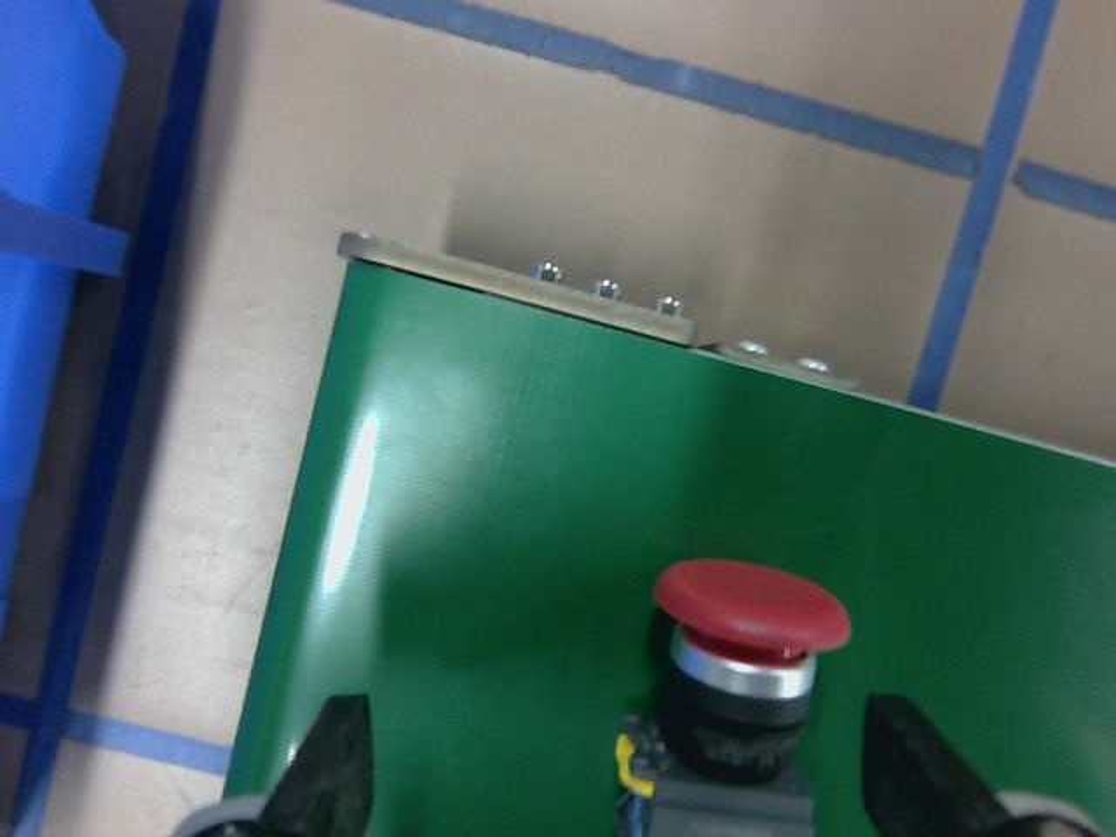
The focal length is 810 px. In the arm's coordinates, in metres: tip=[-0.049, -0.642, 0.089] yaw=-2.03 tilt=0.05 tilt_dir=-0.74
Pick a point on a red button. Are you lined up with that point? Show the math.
Red button: at (738, 602)
Where the gripper would land: (616, 669)
Offset right in the image: about 0.024 m
Offset up in the image: about 0.019 m
Image right, in the arm's axes = (cos(yaw), sin(yaw)) = (cos(-2.03), sin(-2.03)) = (-0.443, -0.896)
Image up, in the arm's axes = (-sin(yaw), cos(yaw)) = (0.896, -0.443)
Move = offset right * image right + offset up * image up = 0.024 * (-0.443, -0.896) + 0.019 * (0.896, -0.443) = (0.006, -0.030) m
Target = tip + move = (-0.049, -0.642) + (0.006, -0.030) = (-0.043, -0.672) m
Distance to move = sqrt(0.006^2 + (-0.030)^2) = 0.031 m
Lined up (within 0.02 m)? 0.031 >= 0.02, so no
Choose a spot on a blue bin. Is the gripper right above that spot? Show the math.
Blue bin: at (60, 60)
Where the gripper would land: (616, 669)
Offset right in the image: about -0.136 m
Offset up in the image: about 0.146 m
Image right, in the arm's axes = (cos(yaw), sin(yaw)) = (cos(-2.03), sin(-2.03)) = (-0.443, -0.896)
Image up, in the arm's axes = (-sin(yaw), cos(yaw)) = (0.896, -0.443)
Move = offset right * image right + offset up * image up = -0.136 * (-0.443, -0.896) + 0.146 * (0.896, -0.443) = (0.191, 0.057) m
Target = tip + move = (-0.049, -0.642) + (0.191, 0.057) = (0.142, -0.585) m
Distance to move = sqrt(0.191^2 + 0.057^2) = 0.199 m
Lined up (within 0.02 m)? 0.199 >= 0.02, so no
